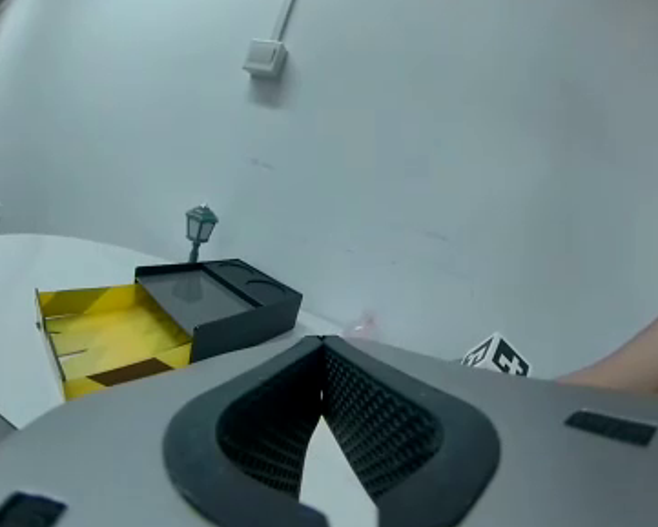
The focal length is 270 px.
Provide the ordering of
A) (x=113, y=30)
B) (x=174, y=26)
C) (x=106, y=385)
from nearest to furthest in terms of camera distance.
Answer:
1. (x=106, y=385)
2. (x=174, y=26)
3. (x=113, y=30)

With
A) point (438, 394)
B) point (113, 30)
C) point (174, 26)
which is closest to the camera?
point (438, 394)

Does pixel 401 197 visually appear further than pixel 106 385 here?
Yes

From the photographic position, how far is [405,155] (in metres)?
0.562

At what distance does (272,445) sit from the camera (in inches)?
3.30

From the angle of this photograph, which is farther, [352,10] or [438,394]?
[352,10]

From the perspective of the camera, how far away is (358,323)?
562 millimetres

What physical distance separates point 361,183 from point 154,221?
62.4 centimetres

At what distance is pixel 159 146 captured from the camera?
68.5 cm

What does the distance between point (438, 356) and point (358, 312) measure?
218mm

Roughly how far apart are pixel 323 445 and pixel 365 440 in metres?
0.301

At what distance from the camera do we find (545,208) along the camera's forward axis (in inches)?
20.55

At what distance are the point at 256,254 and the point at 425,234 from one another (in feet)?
1.344

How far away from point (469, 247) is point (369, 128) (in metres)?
0.348

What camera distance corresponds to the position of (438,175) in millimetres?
557

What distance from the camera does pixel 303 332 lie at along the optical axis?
588mm

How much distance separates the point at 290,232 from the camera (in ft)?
2.143

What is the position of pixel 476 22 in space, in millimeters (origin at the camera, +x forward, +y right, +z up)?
(451, 369, 549)

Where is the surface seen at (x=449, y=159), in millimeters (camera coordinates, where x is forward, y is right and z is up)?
(545, 267, 218)

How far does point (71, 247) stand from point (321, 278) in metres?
0.640

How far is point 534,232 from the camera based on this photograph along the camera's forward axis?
1.766ft

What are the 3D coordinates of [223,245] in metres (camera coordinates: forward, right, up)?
(0.699, -0.279, 0.042)

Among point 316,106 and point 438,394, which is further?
point 316,106
